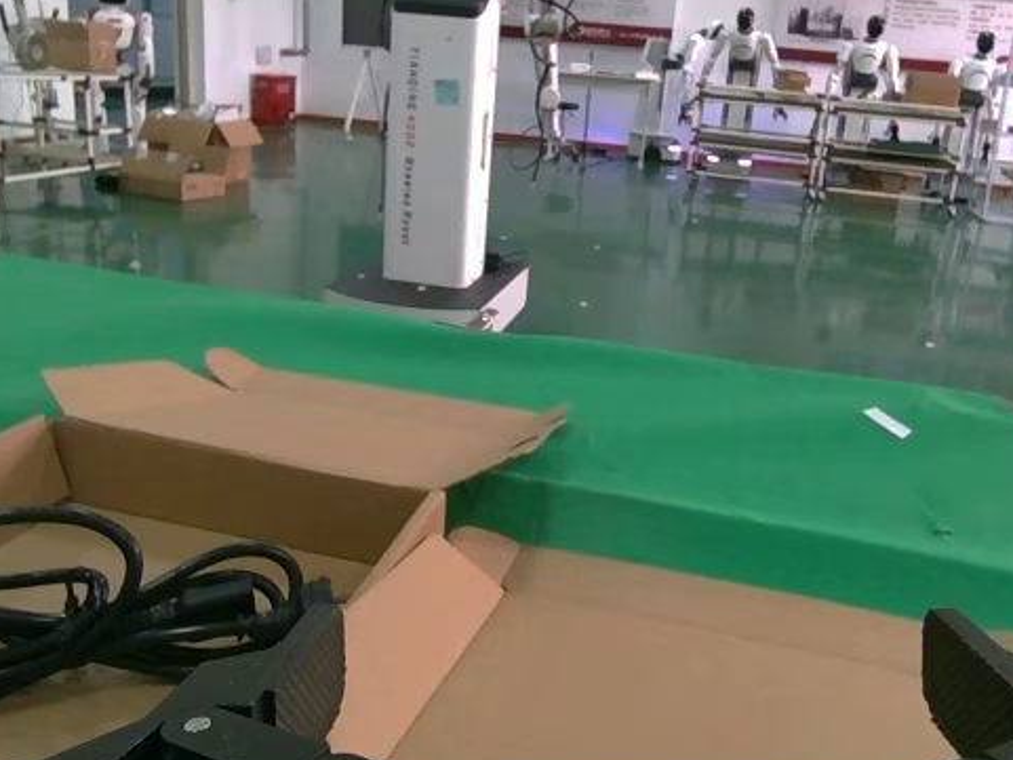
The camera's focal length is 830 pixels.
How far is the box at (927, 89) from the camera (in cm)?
534.0
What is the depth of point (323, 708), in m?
0.138
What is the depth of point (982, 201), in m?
5.598
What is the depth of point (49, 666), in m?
0.342
